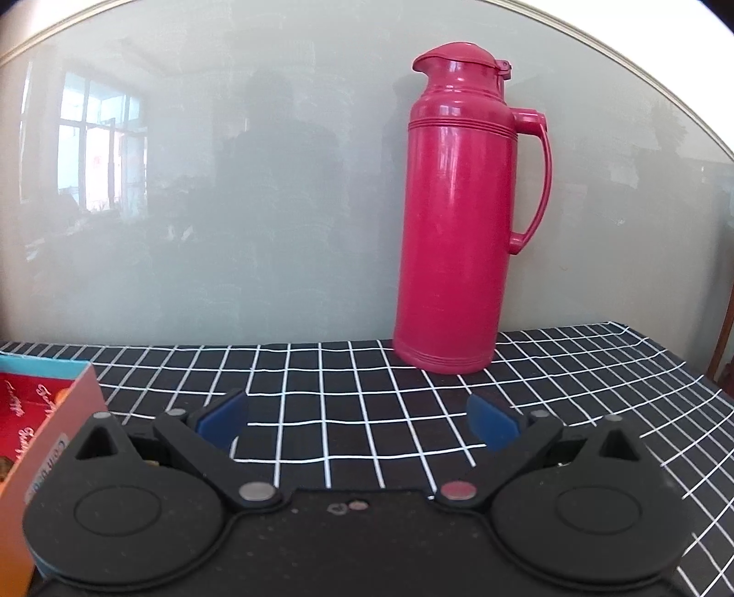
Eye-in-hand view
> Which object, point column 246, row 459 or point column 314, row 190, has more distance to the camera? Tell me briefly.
point column 314, row 190
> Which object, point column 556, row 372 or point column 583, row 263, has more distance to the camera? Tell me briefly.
point column 583, row 263
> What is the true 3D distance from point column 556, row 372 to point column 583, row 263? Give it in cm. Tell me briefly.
Around 25.9cm, point to point.
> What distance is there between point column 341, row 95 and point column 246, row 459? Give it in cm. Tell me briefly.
Around 43.7cm.
